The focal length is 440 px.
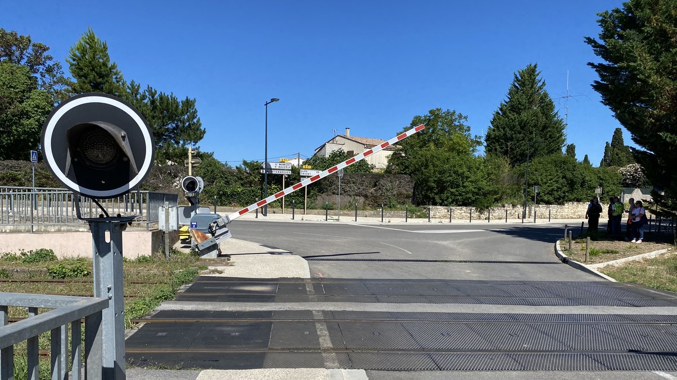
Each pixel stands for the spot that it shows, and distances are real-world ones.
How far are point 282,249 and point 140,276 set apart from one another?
230 inches

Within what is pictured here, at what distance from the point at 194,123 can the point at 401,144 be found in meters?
21.9

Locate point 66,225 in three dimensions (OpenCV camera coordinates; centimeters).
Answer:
(-657, 84, 1056)

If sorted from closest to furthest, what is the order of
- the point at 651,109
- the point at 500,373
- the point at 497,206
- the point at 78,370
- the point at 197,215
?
the point at 78,370, the point at 500,373, the point at 197,215, the point at 651,109, the point at 497,206

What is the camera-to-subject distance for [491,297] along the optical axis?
326 inches

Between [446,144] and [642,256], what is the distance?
35.1m

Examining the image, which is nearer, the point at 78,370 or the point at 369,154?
the point at 78,370

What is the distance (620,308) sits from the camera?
759 cm

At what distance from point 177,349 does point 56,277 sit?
218 inches

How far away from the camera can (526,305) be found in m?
7.70

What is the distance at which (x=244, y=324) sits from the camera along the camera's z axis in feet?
19.6

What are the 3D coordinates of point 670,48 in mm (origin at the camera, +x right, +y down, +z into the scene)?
(11785, -5026, 15523)

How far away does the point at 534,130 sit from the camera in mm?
60156

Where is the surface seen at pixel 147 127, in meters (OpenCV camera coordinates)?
(-1.09, -0.36, 2.51)

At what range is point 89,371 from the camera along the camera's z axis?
7.39ft

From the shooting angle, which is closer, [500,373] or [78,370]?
[78,370]

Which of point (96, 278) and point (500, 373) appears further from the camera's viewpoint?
point (500, 373)

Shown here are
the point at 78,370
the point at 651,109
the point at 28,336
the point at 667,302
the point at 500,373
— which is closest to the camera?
the point at 28,336

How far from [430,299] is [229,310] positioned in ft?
11.7

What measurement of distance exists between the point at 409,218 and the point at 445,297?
24.3 meters

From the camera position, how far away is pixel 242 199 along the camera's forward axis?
32.9 meters

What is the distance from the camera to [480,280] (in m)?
10.0

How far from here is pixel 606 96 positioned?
17703mm
